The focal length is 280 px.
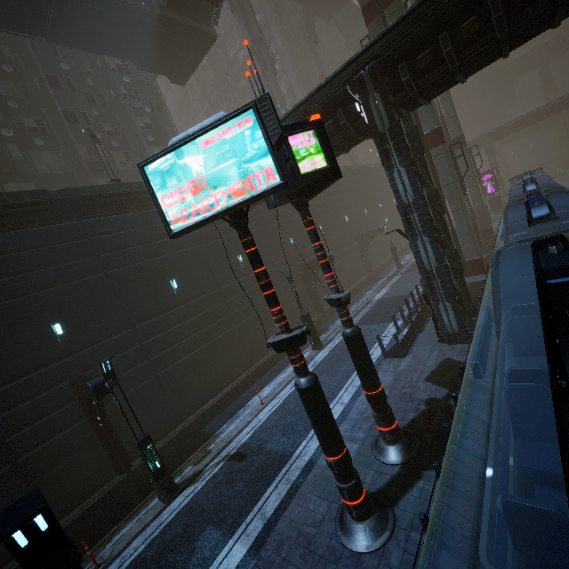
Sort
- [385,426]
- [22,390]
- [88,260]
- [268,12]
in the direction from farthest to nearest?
1. [268,12]
2. [88,260]
3. [22,390]
4. [385,426]

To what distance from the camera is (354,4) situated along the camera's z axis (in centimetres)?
4959

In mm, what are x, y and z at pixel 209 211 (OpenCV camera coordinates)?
(-1434, -1400, 5430)

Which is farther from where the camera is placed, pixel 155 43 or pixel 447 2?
pixel 155 43

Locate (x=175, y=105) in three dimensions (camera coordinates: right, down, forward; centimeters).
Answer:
(-2737, -4502, 7150)

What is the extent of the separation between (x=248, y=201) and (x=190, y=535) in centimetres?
978

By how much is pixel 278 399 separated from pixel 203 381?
5.71 m

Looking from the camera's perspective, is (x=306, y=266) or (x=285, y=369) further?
(x=306, y=266)

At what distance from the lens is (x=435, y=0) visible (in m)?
8.85

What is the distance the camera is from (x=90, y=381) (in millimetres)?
10531

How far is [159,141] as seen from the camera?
29547 millimetres

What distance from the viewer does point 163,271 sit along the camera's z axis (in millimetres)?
17000

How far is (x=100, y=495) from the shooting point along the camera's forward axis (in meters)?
12.2

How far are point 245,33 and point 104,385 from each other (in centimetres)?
4236

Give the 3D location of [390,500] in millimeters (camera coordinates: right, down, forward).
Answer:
(2653, 5407, 7105)

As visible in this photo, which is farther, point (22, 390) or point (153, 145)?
point (153, 145)

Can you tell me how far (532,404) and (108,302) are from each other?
647 inches

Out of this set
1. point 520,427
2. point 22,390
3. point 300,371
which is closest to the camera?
point 520,427

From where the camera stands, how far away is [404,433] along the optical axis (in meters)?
8.67

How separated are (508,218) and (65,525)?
23058 millimetres

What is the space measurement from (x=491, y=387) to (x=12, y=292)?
724 inches

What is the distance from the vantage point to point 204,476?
10.8 meters

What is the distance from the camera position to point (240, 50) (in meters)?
55.8
